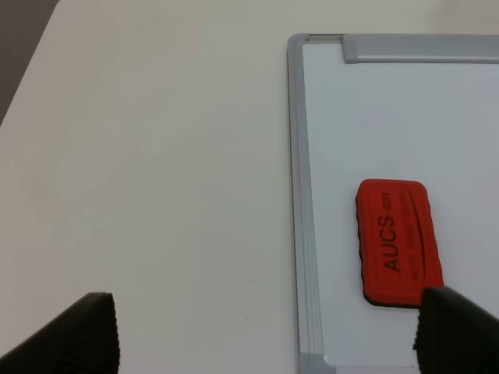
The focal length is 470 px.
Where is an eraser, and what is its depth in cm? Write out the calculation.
Location: (399, 244)
Edge pixels: (359, 246), (435, 240)
Size in pixels = sqrt((435 - 359)**2 + (246 - 240)**2) = 76 px
True size ~ 5.7 cm
Depth = focal length * true size / size in pixels = 470 * 5.7 / 76 = 35.2 cm
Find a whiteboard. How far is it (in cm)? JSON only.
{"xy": [343, 125], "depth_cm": 48.3}
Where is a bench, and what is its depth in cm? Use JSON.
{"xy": [147, 171], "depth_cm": 44.9}
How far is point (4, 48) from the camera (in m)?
0.631
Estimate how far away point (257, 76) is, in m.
0.528
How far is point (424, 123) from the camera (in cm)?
48.4
